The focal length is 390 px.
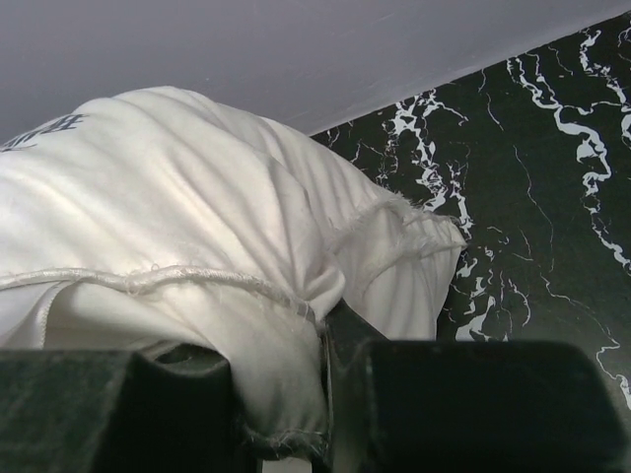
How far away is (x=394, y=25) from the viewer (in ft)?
1.274

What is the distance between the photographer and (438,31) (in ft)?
1.295

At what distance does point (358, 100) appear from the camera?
463 millimetres

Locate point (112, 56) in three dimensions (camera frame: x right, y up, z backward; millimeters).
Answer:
(-219, 198, -413)

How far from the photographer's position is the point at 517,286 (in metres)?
0.322

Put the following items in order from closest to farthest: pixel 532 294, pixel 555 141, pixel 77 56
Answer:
pixel 532 294
pixel 555 141
pixel 77 56

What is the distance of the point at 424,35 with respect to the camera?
399mm

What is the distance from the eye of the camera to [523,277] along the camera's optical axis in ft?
1.060

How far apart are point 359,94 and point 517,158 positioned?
19.2 centimetres

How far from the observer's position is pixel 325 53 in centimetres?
41.4

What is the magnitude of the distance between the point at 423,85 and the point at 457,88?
0.039 metres

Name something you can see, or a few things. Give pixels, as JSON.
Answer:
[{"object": "pillow", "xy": [178, 197]}]

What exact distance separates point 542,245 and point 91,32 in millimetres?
477

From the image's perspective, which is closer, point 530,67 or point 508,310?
point 508,310

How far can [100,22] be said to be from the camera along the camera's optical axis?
0.380m

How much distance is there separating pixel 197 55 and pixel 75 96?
167mm

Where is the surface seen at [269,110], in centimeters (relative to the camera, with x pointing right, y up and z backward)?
(-5.7, 15.9, -47.6)
